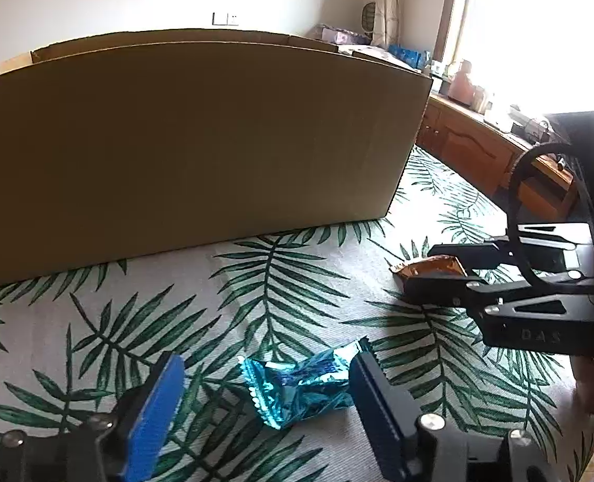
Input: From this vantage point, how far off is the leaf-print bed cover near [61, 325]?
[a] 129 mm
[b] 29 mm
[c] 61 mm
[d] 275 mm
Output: a
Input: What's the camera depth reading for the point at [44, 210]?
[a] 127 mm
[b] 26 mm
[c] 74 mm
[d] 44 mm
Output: a
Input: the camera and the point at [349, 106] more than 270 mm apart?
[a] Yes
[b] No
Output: b
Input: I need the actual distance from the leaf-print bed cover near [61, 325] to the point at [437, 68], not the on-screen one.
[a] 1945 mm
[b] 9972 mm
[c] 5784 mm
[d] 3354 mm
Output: a
